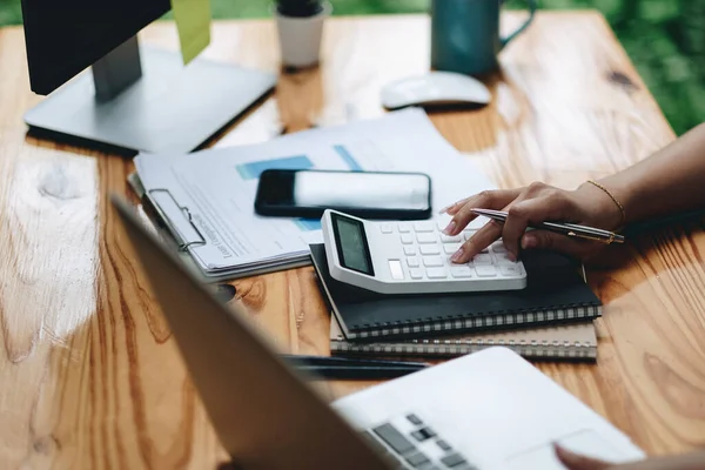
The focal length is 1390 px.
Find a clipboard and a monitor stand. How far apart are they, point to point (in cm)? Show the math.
Clipboard: at (193, 236), depth ≈ 114.6 cm
Monitor stand: at (149, 100), depth ≈ 136.3 cm
Offset in the image plane ≈ 15.0 cm
Depth offset = 136.3 - 114.6 = 21.7 cm
Total distance = sqrt(offset in the image plane^2 + depth offset^2) = sqrt(15.0^2 + 21.7^2) = 26.4 cm
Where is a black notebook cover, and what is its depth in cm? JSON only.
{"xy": [461, 309], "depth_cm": 104.3}
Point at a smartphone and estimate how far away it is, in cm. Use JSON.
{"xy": [342, 193], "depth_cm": 119.5}
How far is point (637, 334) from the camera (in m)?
1.062
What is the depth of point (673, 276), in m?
1.125
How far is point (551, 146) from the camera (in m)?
1.305
